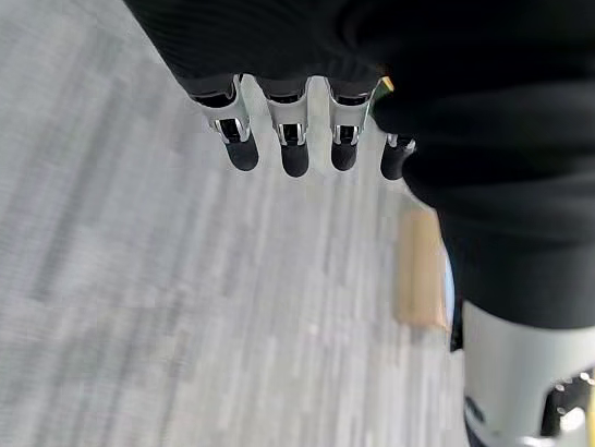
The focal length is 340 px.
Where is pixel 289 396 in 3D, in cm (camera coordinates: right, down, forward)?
(-1.7, 35.2, 68.2)

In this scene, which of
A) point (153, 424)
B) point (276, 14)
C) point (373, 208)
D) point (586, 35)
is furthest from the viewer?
point (373, 208)

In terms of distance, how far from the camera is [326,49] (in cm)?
7.3

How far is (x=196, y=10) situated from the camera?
0.228ft

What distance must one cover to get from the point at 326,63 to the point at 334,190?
78.2 centimetres

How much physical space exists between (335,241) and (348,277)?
0.354ft

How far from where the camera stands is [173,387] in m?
0.496

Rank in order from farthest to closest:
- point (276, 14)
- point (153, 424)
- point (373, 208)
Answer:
point (373, 208) > point (153, 424) > point (276, 14)

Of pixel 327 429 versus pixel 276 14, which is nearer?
pixel 276 14

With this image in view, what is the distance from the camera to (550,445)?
0.062 m

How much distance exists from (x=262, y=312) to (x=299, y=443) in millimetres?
306

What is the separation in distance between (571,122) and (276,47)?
58 millimetres

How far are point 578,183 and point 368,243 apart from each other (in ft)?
3.104

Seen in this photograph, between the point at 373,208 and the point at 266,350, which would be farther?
the point at 373,208

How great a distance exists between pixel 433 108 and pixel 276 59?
4.3 cm

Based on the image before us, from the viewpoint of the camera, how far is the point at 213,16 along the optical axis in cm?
7.1

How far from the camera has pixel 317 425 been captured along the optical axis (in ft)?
2.455

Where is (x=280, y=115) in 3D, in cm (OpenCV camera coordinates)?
(-0.7, -4.6, 14.7)

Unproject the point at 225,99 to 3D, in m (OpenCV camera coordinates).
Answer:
(-0.025, -0.043, 0.124)

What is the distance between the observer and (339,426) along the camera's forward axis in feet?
2.665

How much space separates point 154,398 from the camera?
1.557ft

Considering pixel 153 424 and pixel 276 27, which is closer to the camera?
pixel 276 27

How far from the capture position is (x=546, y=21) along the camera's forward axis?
0.041m
